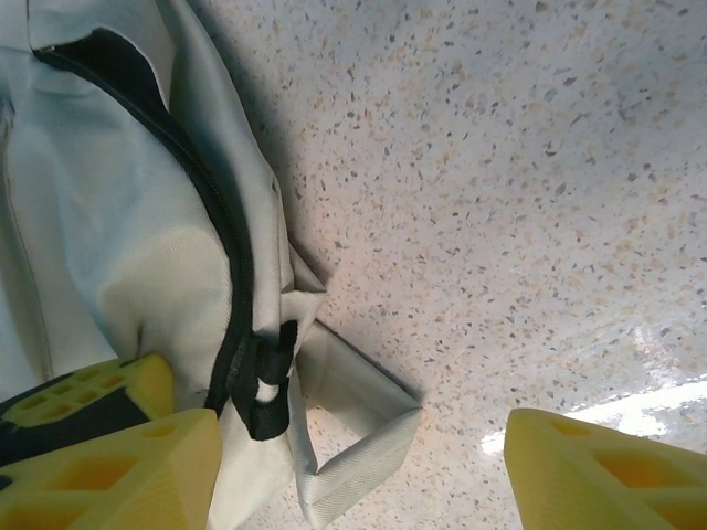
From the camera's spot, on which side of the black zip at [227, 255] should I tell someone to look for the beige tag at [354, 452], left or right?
Right
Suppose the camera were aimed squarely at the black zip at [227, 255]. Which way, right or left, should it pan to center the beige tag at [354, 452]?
Right
